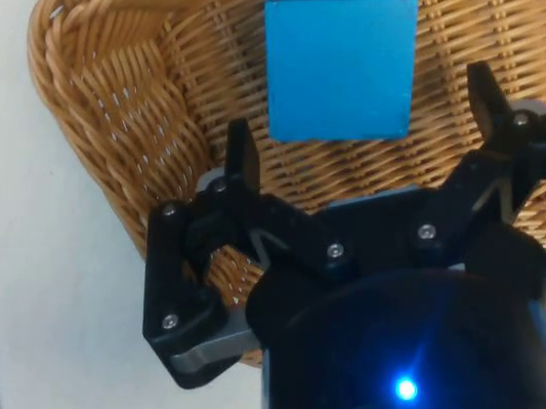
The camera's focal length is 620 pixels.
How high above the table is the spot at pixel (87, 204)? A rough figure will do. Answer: It's 0 mm up.
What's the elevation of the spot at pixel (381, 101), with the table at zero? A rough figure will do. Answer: Its height is 69 mm.
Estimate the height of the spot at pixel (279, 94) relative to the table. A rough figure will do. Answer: Its height is 69 mm.
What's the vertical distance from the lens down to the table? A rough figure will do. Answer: The camera is at 275 mm.
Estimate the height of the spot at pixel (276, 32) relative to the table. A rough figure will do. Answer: It's 68 mm up.
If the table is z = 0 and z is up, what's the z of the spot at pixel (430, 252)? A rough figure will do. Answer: It's 163 mm up.
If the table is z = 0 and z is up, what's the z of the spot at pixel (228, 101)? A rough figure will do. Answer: Its height is 15 mm.
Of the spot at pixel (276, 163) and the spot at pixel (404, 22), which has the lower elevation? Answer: It's the spot at pixel (276, 163).
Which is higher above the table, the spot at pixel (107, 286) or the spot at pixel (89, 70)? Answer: The spot at pixel (89, 70) is higher.
